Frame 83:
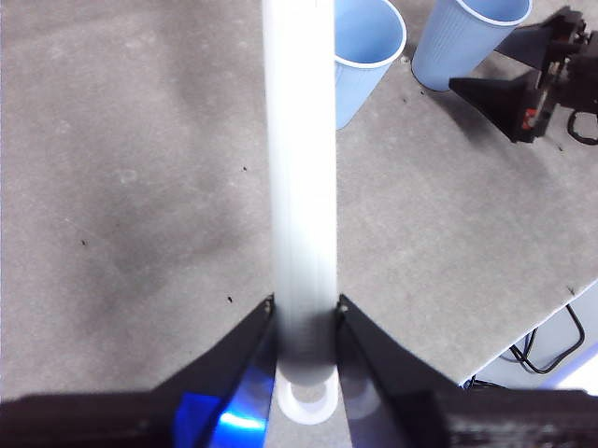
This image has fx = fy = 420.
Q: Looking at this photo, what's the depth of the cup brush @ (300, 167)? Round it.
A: 4 inches.
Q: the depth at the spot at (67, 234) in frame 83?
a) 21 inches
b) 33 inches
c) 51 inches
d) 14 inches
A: d) 14 inches
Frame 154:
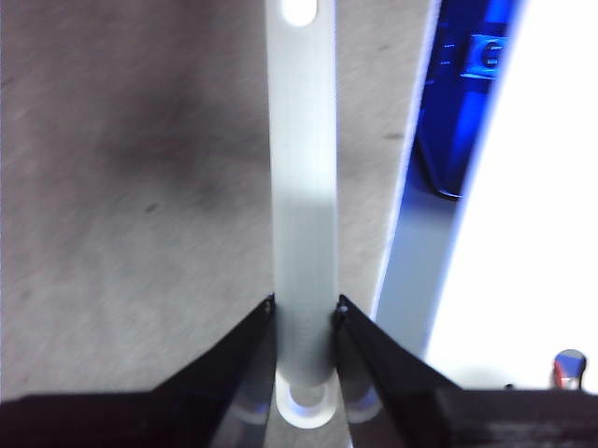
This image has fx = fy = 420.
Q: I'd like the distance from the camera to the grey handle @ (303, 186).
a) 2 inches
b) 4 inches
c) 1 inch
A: b) 4 inches
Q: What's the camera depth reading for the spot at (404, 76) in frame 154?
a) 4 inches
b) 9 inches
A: b) 9 inches
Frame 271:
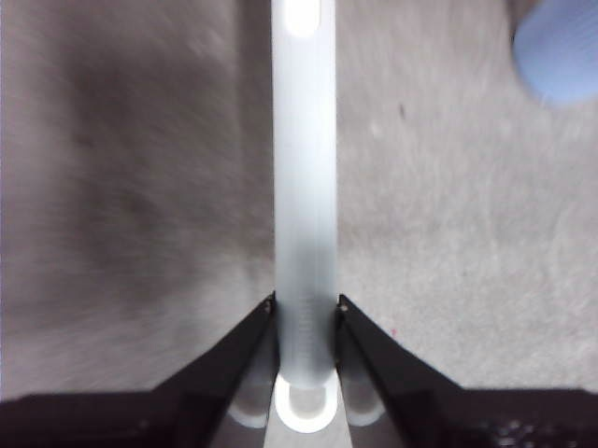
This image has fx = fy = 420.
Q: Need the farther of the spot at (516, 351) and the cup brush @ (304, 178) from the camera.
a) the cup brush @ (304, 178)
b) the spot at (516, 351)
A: b) the spot at (516, 351)
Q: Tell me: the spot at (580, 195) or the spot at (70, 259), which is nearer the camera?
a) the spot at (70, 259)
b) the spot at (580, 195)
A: a) the spot at (70, 259)
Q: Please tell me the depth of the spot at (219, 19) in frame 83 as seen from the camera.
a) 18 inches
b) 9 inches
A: a) 18 inches
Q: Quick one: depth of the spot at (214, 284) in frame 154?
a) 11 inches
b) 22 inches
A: a) 11 inches
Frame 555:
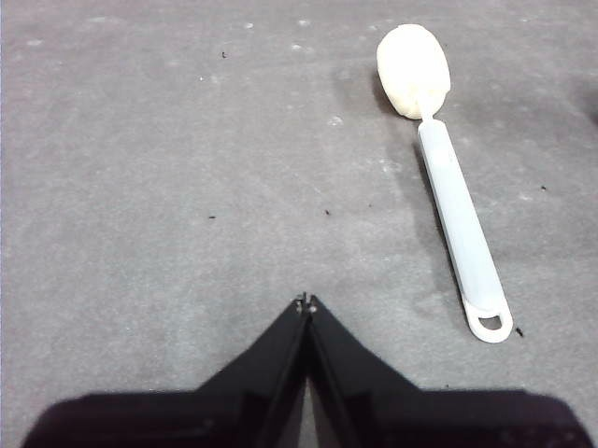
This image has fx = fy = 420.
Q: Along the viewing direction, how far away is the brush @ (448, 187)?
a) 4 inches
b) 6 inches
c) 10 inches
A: c) 10 inches
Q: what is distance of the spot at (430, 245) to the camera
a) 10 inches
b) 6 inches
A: a) 10 inches
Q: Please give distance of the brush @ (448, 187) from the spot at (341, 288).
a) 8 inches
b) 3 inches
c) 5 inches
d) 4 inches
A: d) 4 inches
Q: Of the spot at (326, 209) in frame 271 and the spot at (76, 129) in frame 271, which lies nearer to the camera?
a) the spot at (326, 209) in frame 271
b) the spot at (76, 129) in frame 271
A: a) the spot at (326, 209) in frame 271
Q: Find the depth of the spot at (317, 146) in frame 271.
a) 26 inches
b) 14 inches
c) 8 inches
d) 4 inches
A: d) 4 inches
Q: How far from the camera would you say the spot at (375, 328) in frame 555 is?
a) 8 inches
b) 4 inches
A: a) 8 inches
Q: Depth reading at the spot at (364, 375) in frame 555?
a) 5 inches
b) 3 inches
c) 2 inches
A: b) 3 inches
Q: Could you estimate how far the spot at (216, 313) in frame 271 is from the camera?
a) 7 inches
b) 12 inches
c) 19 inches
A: a) 7 inches
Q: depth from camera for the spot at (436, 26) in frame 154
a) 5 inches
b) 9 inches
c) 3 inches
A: b) 9 inches
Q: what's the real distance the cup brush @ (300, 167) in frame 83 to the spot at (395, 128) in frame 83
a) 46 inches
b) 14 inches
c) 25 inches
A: b) 14 inches
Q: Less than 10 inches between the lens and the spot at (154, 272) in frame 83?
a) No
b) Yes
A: a) No
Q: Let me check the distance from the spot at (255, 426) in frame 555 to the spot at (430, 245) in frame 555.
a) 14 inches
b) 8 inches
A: b) 8 inches
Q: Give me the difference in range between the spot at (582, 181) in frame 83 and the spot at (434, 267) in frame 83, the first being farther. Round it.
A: 3 inches.
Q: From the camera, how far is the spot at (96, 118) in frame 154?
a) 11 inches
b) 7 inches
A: a) 11 inches
